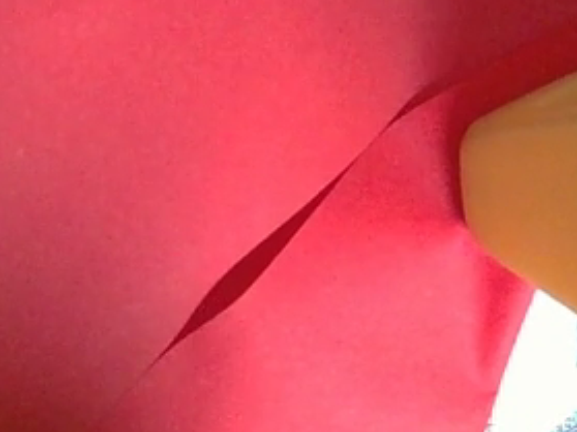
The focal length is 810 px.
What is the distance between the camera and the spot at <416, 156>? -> roughly 9.7 cm
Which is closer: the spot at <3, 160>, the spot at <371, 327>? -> the spot at <3, 160>
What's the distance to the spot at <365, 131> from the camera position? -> roughly 9.2 cm
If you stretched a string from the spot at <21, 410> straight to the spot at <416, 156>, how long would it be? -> roughly 5.3 cm
